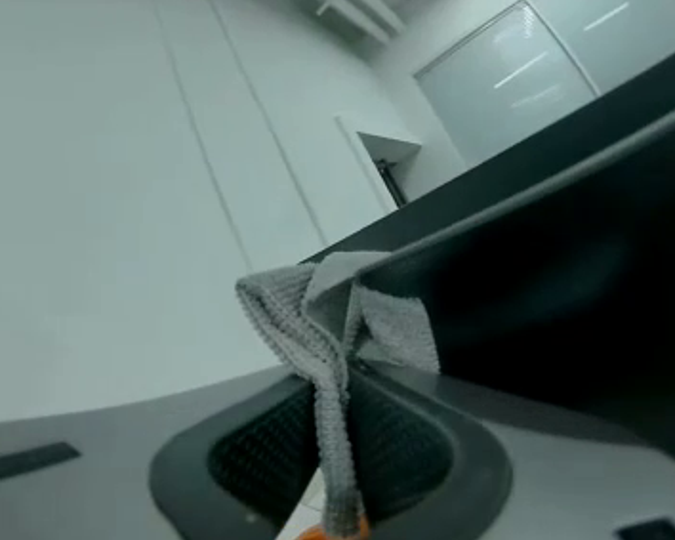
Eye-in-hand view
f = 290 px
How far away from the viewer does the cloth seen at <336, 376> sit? about 10.1 cm
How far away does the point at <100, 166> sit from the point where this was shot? about 51.6 cm
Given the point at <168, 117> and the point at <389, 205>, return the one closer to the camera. the point at <168, 117>
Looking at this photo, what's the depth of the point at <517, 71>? about 169.5 cm
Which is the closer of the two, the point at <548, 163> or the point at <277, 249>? the point at <548, 163>
